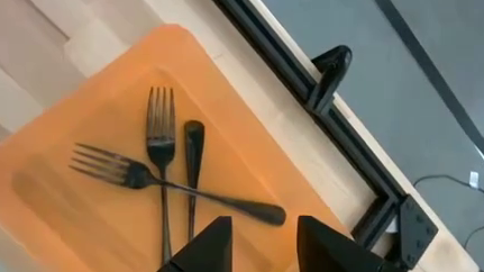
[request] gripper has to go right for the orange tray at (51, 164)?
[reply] no
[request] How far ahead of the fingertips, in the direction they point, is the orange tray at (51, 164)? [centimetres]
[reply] 18.6 centimeters
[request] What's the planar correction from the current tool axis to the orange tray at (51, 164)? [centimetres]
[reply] left: 16.4 centimeters and down: 4.3 centimeters
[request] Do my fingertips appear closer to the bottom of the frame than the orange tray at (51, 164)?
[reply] yes
